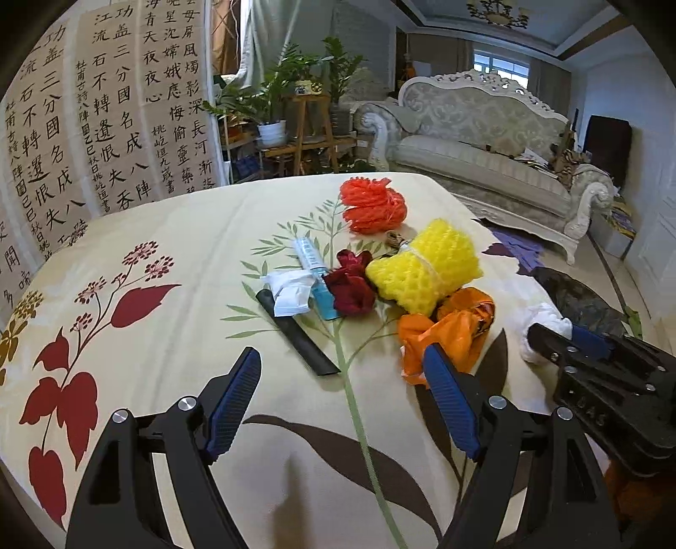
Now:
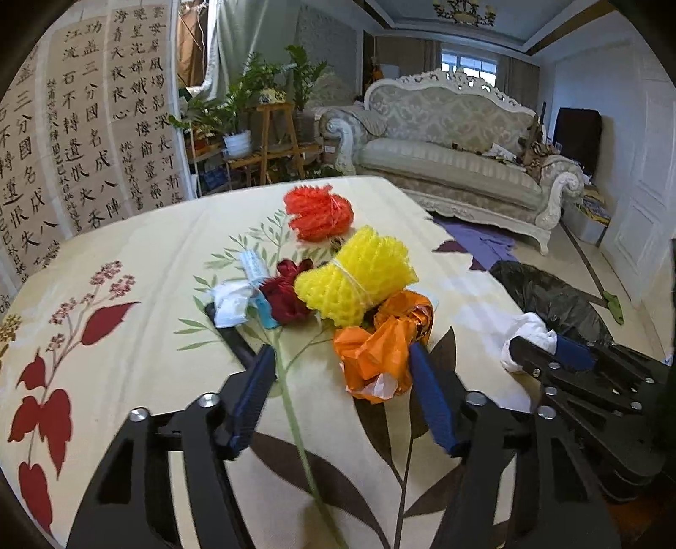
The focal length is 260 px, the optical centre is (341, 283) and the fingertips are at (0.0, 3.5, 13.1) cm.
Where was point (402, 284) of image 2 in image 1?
[470, 278]
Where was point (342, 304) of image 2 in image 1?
[420, 291]
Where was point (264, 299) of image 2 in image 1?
[325, 289]
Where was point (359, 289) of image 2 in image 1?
[436, 278]
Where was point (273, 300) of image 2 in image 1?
[337, 290]
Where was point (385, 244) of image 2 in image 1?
[461, 237]
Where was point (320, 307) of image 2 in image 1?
[398, 293]
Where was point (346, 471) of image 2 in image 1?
[408, 468]
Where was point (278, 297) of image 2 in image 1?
[344, 287]
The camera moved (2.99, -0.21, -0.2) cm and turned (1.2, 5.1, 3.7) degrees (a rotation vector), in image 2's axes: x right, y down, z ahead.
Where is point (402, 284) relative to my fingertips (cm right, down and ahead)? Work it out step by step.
Match in image 1: (470, 278)
Lens distortion: too large to triangulate
Depth ≈ 16.3 cm
Right of the camera = (x - centre x) · depth / focal length = (402 - 341) · 16.3 / 260 = 3.8 cm
Down from the camera = (y - centre y) · depth / focal length = (284 - 283) · 16.3 / 260 = 0.1 cm
From the fingertips = (right, down, depth) - fingertips = (3.8, 0.1, 16.3) - (0.0, 3.5, 13.1) = (3.8, -3.4, 3.2) cm
Between the fingers? no
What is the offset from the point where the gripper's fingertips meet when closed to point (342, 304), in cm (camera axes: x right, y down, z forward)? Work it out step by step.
Match in image 1: (420, 291)
Lens distortion: small
Corrected for the turn = (420, 291) rotated by (-1.2, -5.1, -3.7) degrees = (396, 292)
Shift in x = 396 - 342 = 54 px
Pixels from centre = 396 - 341 = 55 px
Depth = (focal length · move right - pixels from centre · move ahead) / shift = (260 · 2.99 - 55 · (-0.2)) / 54 = (777.4 - (-11)) / 54 = 788.4 / 54 = 14.6 cm
Right of the camera = (x - centre x) · depth / focal length = (342 - 341) · 14.6 / 260 = 0.1 cm
Down from the camera = (y - centre y) · depth / focal length = (304 - 283) · 14.6 / 260 = 1.2 cm
From the fingertips = (right, down, depth) - fingertips = (0.1, 1.2, 14.6) - (0.0, 3.5, 13.1) = (0.1, -2.3, 1.5) cm
Between the fingers? no
